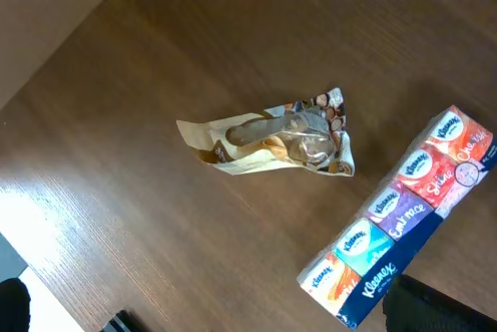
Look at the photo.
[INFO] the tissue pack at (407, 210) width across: 7.0 centimetres
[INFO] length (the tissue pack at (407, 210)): 26.3 centimetres
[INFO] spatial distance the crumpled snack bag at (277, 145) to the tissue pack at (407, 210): 15.9 centimetres
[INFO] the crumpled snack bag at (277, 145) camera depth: 38.6 centimetres
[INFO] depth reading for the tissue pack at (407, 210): 35.2 centimetres
